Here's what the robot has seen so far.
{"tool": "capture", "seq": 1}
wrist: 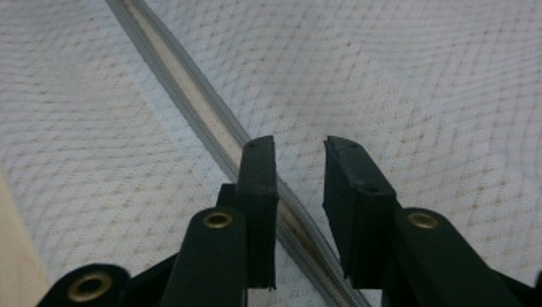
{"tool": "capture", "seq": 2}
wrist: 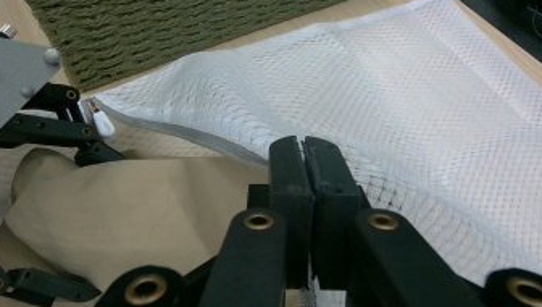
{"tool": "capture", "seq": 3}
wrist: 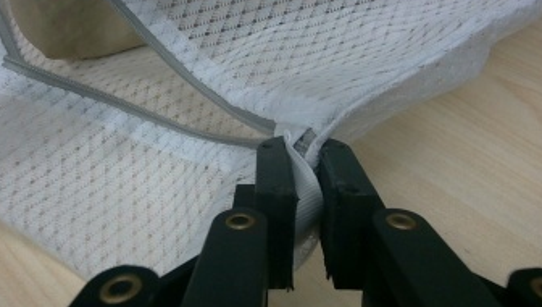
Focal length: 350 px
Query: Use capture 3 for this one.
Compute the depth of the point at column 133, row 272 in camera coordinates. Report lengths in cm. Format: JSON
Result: {"result_cm": 6.1}
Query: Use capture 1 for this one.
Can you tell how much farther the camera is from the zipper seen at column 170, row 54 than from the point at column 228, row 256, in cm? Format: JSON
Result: {"result_cm": 10.5}
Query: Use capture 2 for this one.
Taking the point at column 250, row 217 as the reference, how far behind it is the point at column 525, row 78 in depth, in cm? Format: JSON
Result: {"result_cm": 28.1}
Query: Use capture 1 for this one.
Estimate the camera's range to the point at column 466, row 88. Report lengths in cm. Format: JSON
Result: {"result_cm": 15.7}
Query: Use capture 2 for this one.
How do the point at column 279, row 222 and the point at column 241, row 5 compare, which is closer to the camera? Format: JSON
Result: {"result": "point at column 279, row 222"}
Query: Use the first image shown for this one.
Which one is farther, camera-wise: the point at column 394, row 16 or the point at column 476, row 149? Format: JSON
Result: {"result": "point at column 394, row 16"}
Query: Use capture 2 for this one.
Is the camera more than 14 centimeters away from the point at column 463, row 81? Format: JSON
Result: {"result": true}
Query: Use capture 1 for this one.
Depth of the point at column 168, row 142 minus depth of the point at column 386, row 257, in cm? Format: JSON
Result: {"result_cm": 7.1}
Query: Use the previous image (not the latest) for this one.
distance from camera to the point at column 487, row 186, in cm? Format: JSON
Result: {"result_cm": 29.4}
